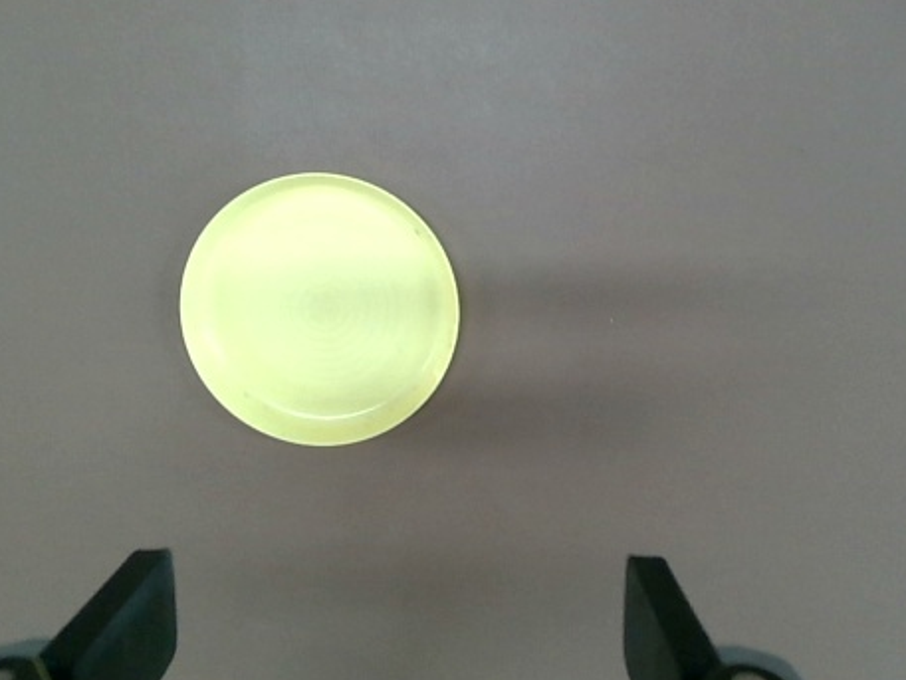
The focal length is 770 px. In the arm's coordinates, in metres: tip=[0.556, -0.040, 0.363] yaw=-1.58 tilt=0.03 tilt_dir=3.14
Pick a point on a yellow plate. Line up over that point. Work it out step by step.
Yellow plate: at (318, 298)
Where the gripper would land: (435, 301)
Gap right in the image ~ -0.080 m
Gap up in the image ~ 0.002 m
Image right, in the arm's axes = (cos(yaw), sin(yaw)) = (cos(-1.58), sin(-1.58)) = (-0.009, -1.000)
Image up, in the arm's axes = (-sin(yaw), cos(yaw)) = (1.000, -0.009)
Move = gap right * image right + gap up * image up = -0.080 * (-0.009, -1.000) + 0.002 * (1.000, -0.009) = (0.003, 0.080) m
Goal = tip + move = (0.556, -0.040) + (0.003, 0.080) = (0.559, 0.040) m
Distance to move = sqrt(0.003**2 + 0.080**2) = 0.080 m
Lined up to begin with (within 0.02 m)? 0.080 >= 0.02, so no
